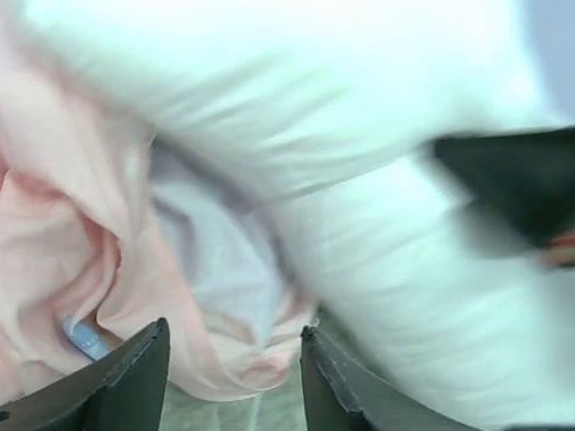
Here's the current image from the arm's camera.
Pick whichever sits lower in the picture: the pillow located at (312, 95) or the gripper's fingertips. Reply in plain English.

In the picture, the gripper's fingertips appear lower than the pillow located at (312, 95).

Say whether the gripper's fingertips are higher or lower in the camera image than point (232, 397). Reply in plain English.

In the camera image, the gripper's fingertips appear higher than point (232, 397).

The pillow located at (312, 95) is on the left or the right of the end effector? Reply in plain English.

Right for the pillow located at (312, 95).

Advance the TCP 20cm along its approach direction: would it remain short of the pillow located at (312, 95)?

no

